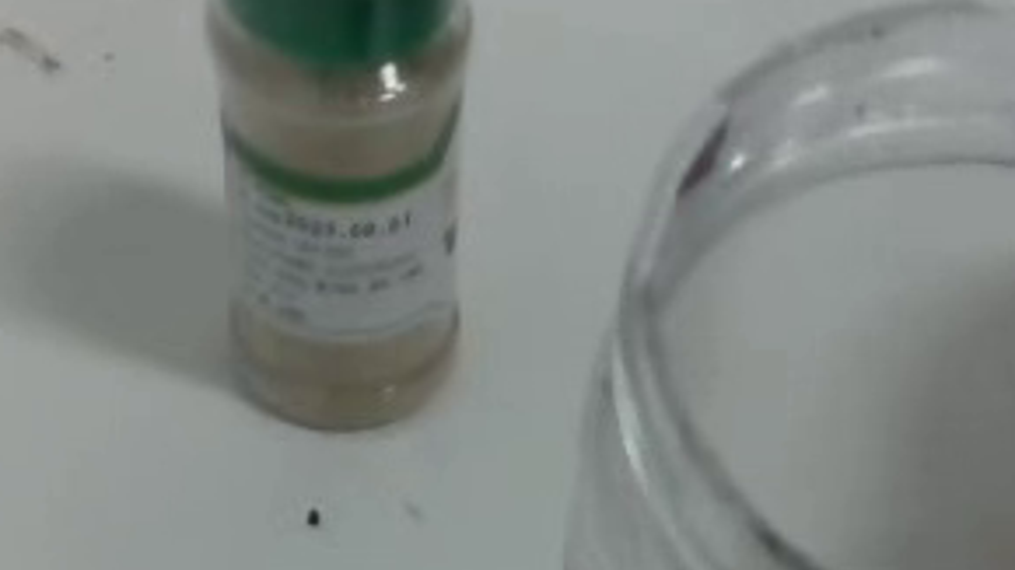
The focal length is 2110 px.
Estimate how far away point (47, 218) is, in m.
0.371
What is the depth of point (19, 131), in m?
0.383
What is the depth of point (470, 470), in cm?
34.5
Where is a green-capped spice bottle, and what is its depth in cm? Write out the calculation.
Location: (337, 92)
Opposite edges: (222, 97), (463, 97)
Apparent span = 463 - 222 = 241 px
Physical span ≈ 3.4 cm
Depth = focal length · physical span / apparent span = 2110 · 3.4 / 241 = 29.8 cm
